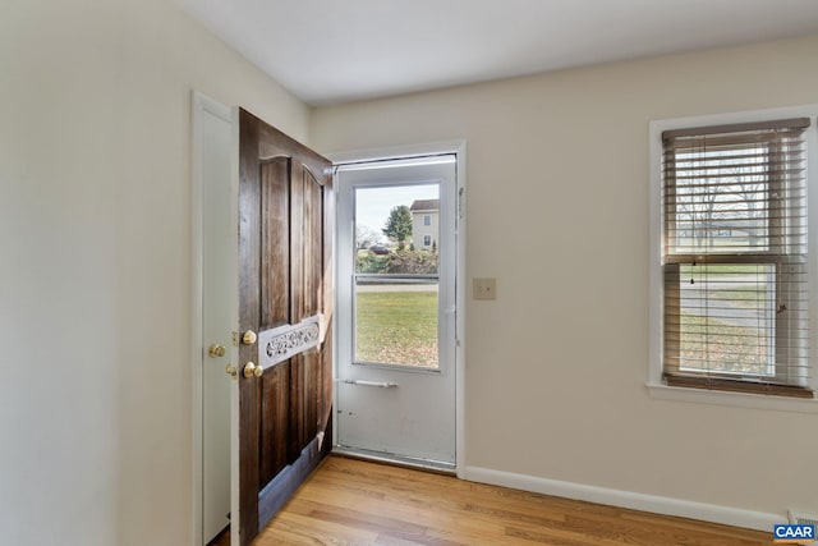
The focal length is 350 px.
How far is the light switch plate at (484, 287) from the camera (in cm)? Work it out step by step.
Edges: (472, 289), (496, 289)
Actual span ≈ 14.6 cm
Span in the image = 496 − 472 = 24 px
Distance = focal length × actual span / span in the image = 350 × 14.6 / 24 = 212.9 cm
